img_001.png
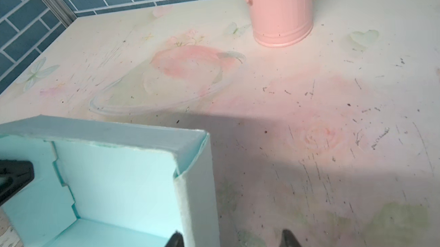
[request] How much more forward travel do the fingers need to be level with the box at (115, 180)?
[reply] 0.085 m.
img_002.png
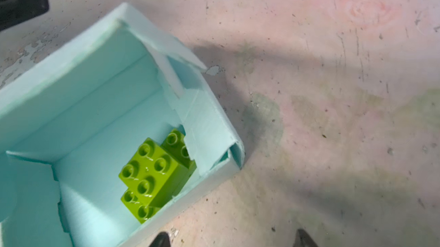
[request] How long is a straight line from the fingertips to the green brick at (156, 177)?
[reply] 0.073 m.
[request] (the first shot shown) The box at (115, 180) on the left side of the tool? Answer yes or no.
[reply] Yes.
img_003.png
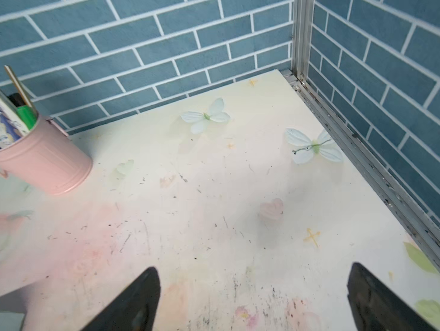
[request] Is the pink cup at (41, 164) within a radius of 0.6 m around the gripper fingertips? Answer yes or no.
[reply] Yes.
